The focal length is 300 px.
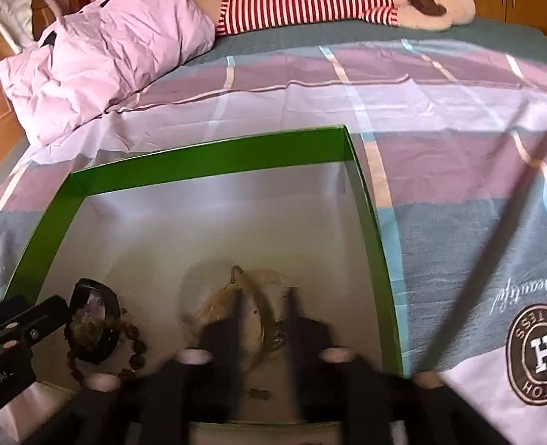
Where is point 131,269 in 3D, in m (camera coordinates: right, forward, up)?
(-0.133, 0.262, -0.044)

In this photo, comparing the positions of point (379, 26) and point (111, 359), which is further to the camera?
point (379, 26)

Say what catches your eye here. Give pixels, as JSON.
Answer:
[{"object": "pale bracelet", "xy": [244, 309]}]

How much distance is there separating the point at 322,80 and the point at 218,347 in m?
0.479

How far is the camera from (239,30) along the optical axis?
0.795 m

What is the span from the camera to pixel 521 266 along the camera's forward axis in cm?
19.3

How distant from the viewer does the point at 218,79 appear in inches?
21.15

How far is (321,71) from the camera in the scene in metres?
0.492

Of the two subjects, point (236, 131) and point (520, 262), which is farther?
point (236, 131)

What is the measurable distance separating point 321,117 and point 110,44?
521 mm

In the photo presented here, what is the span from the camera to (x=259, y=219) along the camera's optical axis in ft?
0.911

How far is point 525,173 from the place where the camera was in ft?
0.840

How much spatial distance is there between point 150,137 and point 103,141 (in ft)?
0.290

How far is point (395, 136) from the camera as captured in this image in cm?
33.2

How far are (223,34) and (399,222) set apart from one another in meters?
0.840

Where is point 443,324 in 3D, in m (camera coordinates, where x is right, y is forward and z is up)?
(0.121, 0.184, -0.072)

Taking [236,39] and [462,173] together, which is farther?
[236,39]

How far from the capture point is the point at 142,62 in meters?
0.567
